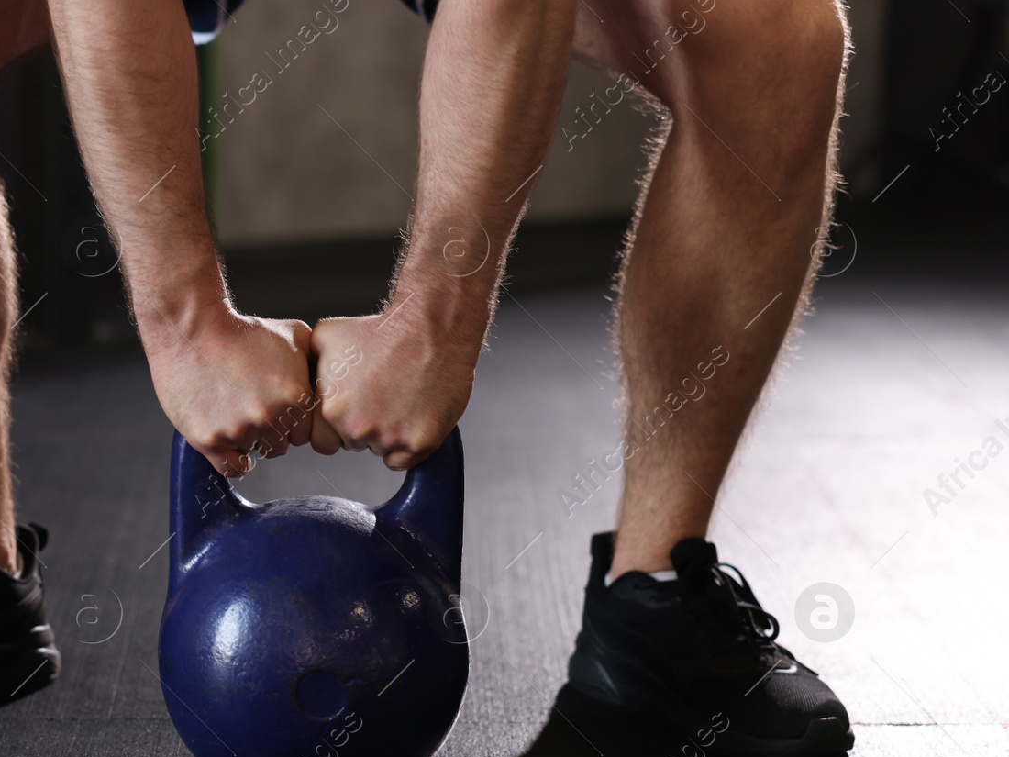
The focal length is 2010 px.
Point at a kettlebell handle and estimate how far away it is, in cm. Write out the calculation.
Position in the image: (400, 512)
Edge pixels: (169, 497), (462, 506)
Size in the image = √((462 - 169)² + (506 - 497)²) = 293 px
Actual size ≈ 18.8 cm
Distance from the camera = focal length · actual size / size in the image = 2010 · 18.8 / 293 = 129.0 cm
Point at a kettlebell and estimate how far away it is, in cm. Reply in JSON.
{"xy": [314, 632], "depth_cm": 121.8}
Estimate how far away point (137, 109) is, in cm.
126.4
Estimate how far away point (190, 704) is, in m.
1.25
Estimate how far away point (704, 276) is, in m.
1.44
